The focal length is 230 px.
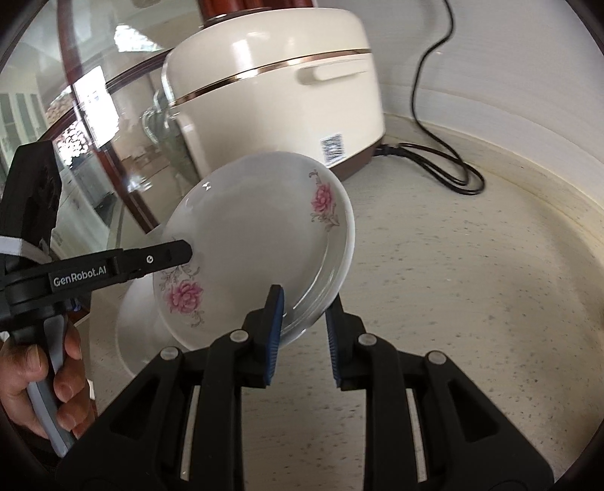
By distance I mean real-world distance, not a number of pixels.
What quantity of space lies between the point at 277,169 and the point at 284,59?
0.102m

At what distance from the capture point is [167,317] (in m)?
0.134

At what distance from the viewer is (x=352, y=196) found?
0.265 m

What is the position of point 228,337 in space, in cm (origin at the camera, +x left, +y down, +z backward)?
(2.8, 3.6, -7.6)

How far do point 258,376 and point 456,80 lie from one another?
1.239ft

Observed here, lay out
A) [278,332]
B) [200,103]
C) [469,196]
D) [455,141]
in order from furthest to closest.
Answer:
[455,141] → [469,196] → [200,103] → [278,332]

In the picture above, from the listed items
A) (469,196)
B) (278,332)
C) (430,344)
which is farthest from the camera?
(469,196)

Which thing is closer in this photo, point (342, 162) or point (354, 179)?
point (342, 162)

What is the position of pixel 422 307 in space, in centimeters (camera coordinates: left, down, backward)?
(-8.7, 5.3, -15.2)

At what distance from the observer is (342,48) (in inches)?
6.96

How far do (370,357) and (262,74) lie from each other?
0.665 feet

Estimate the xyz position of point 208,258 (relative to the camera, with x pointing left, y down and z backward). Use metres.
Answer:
(0.075, 0.017, -0.168)

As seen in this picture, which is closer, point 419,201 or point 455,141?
point 419,201

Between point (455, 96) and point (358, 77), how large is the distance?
0.164 metres

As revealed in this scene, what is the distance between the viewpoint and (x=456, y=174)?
257mm

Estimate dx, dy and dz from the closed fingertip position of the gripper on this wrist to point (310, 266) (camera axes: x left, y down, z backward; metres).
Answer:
(-0.002, -0.019, -0.004)

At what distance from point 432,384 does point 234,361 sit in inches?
2.48

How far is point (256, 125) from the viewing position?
0.184 m

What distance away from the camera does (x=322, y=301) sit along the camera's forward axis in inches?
4.13

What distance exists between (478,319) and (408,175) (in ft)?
0.666

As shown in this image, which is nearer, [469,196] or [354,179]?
[469,196]

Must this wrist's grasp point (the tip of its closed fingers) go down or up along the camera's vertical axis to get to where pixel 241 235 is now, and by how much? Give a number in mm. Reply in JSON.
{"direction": "up", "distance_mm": 37}

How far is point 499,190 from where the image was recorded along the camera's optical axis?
21.9 cm

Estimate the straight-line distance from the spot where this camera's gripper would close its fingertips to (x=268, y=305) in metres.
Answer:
0.036

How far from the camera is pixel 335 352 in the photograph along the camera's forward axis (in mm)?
75

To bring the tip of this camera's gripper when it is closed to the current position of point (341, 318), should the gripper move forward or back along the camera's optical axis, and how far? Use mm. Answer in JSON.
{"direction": "back", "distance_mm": 39}

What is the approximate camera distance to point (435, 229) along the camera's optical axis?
0.203 metres
